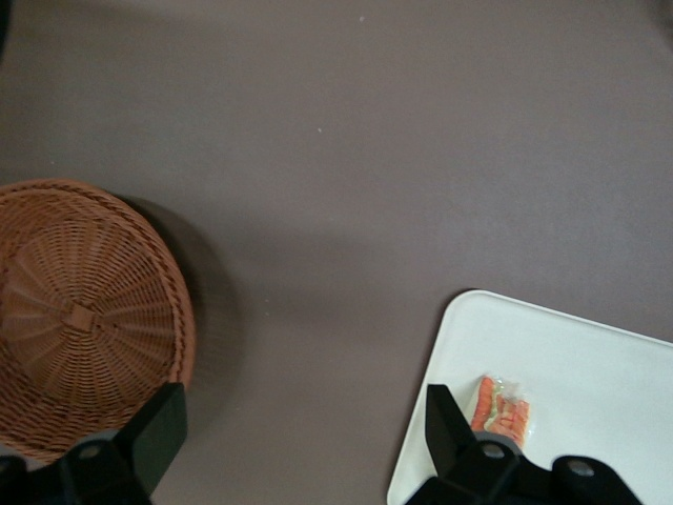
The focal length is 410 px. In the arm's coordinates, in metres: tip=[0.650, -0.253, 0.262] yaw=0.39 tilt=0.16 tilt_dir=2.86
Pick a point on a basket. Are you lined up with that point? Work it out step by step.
Basket: pixel (89, 321)
Spot straight below the gripper: (358, 292)
Error right in the picture: about -0.290 m
Error up in the picture: about -0.031 m
Picture right, in the arm's axes = (cos(yaw), sin(yaw)) = (cos(0.39), sin(0.39)) = (0.925, 0.380)
Picture up, in the arm's axes = (-sin(yaw), cos(yaw)) = (-0.380, 0.925)
Move = error right * picture right + error up * picture up = -0.290 * (0.925, 0.380) + (-0.031) * (-0.380, 0.925) = (-0.256, -0.139) m
Goal = tip + move = (0.650, -0.253) + (-0.256, -0.139) = (0.394, -0.392) m
Distance to move = sqrt((-0.256)^2 + (-0.139)^2) = 0.291 m
Lined up (within 0.02 m)? 0.291 >= 0.02, so no
